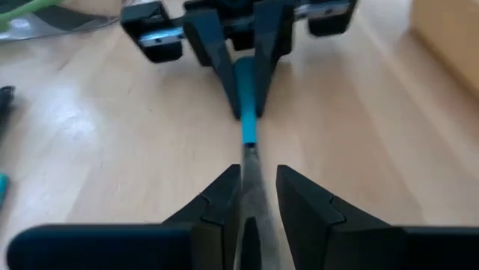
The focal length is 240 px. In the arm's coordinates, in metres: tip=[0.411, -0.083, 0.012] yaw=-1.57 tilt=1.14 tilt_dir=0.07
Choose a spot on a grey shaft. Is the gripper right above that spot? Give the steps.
Grey shaft: pixel (251, 169)
Going straight down, the gripper lands at: (264, 204)
Error right in the picture ≈ -0.007 m
Error up in the picture ≈ 0.022 m
Picture right, in the arm's axes = (cos(yaw), sin(yaw)) = (cos(-1.57), sin(-1.57)) = (0.001, -1.000)
Picture up, in the arm's axes = (-sin(yaw), cos(yaw)) = (1.000, 0.001)
Move = error right · picture right + error up · picture up = -0.007 · (0.001, -1.000) + 0.022 · (1.000, 0.001) = (0.022, 0.007) m
Goal = tip + move = (0.411, -0.083) + (0.022, 0.007) = (0.433, -0.076) m
Length of the move = √(0.022² + 0.007²) = 0.023 m
Lined up (within 0.02 m)? 0.023 ≥ 0.02, so no
